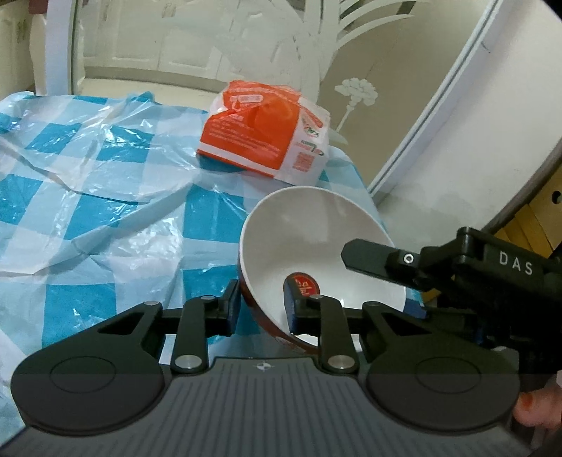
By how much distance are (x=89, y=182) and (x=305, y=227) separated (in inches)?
6.82

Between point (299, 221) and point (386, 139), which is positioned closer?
point (299, 221)

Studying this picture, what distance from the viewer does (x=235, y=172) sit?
0.780ft

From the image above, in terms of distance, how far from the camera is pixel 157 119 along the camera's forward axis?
252 millimetres

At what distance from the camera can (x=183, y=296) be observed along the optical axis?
14.7 centimetres

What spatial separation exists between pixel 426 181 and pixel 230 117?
1.200 ft

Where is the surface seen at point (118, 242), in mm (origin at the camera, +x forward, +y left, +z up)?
(151, 101, -15)

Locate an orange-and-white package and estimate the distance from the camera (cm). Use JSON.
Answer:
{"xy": [263, 137], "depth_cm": 22.1}

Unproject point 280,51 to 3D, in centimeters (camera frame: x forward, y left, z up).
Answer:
(29.2, -1.4, 22.2)

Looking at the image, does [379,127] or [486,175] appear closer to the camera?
[486,175]

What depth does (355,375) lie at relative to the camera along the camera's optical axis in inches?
2.13

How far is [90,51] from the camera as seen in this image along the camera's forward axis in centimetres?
23.3

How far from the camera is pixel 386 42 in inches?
11.04

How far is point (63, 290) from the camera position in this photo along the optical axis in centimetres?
11.4

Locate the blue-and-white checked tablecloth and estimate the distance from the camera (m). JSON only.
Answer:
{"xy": [105, 176], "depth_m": 0.180}

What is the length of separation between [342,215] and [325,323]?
0.347ft

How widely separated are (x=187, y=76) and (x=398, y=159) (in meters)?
0.39

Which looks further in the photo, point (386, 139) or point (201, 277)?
point (386, 139)

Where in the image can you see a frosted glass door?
(368, 88)

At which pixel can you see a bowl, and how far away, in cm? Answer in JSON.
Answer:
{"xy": [309, 239], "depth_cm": 18.0}

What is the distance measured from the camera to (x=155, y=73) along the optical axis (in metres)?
0.29
